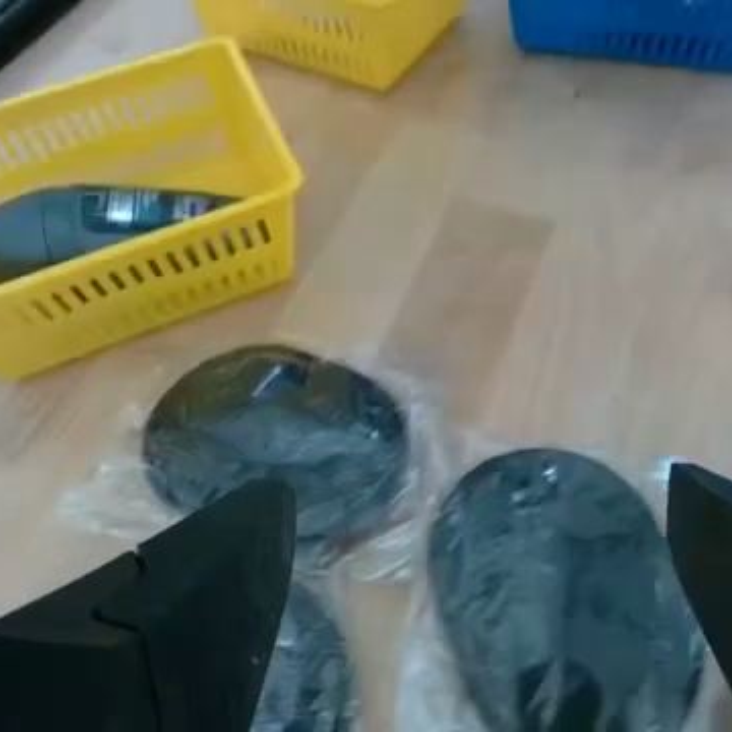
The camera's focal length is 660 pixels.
The plastic-wrapped disc at pixel <570, 631> sideways from the fingers: how far? right 0.037 m
up or down, gripper frame, gripper line to the plastic-wrapped disc at pixel <570, 631>, how far down 0.086 m
Does the TCP fall short of the plastic-wrapped disc at pixel <570, 631> after 0.04 m along its heading? Yes or no? yes
